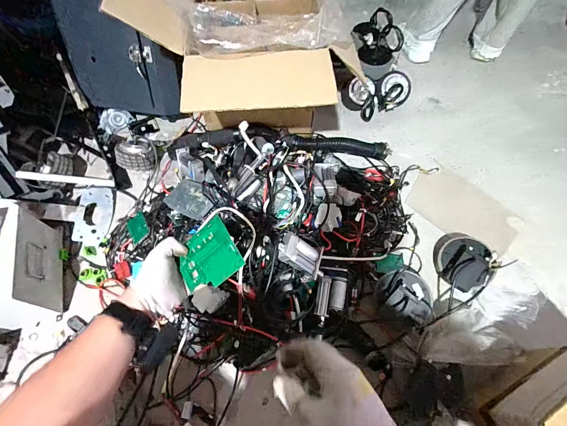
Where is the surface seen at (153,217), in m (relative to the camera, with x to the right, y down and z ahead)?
(-0.396, 0.014, 0.931)

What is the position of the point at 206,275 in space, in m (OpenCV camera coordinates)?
(-0.119, 0.096, 0.470)

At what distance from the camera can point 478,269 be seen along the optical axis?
75.9cm

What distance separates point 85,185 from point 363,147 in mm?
952

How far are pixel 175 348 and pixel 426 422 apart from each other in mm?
599

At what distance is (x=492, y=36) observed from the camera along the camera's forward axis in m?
1.17

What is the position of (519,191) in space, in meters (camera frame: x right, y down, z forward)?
(0.725, -0.067, 0.937)

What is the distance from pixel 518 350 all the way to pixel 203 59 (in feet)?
3.55

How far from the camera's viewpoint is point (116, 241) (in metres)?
0.93

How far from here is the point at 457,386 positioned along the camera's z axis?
2.257 feet

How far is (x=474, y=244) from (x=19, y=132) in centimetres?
138.5

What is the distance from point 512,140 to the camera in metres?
1.03

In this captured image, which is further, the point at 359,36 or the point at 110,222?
the point at 359,36

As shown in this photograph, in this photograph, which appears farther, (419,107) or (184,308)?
(419,107)

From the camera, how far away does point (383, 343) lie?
30.94 inches

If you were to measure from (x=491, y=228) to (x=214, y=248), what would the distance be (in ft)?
2.90

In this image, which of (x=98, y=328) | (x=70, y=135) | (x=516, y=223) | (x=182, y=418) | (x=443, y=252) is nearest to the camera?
(x=98, y=328)

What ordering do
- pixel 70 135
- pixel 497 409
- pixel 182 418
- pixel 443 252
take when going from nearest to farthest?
pixel 497 409 → pixel 182 418 → pixel 443 252 → pixel 70 135

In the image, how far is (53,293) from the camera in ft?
2.72

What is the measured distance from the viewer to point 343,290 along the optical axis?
78.4 cm

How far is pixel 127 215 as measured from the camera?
0.97 metres

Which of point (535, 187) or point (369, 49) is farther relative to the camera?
point (369, 49)

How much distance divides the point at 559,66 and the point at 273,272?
143.6 cm
